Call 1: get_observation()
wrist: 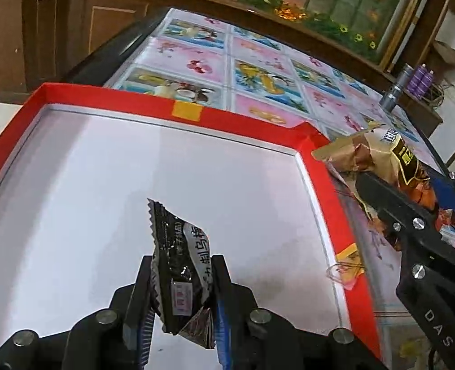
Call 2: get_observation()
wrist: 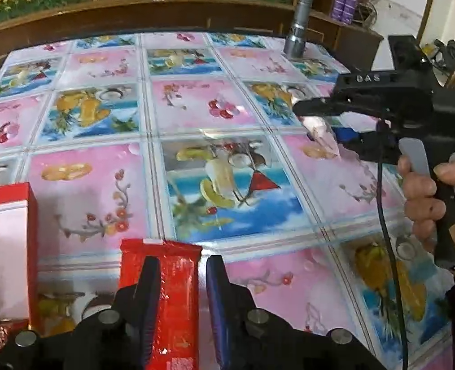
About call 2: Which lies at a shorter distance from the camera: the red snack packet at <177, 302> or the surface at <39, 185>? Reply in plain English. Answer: The red snack packet at <177, 302> is closer.
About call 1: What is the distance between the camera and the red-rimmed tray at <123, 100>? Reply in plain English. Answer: Depth: 22.5 centimeters.
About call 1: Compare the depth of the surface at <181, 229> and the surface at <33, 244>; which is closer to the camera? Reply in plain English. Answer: I'd say the surface at <181, 229>.
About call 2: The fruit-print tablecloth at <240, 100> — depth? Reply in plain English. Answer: Approximately 38.3 centimeters.
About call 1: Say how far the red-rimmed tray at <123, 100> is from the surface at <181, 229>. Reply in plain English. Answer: About 17.4 centimeters, straight-line.
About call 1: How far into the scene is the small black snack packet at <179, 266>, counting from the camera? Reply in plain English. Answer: It's 9.1 centimeters away.
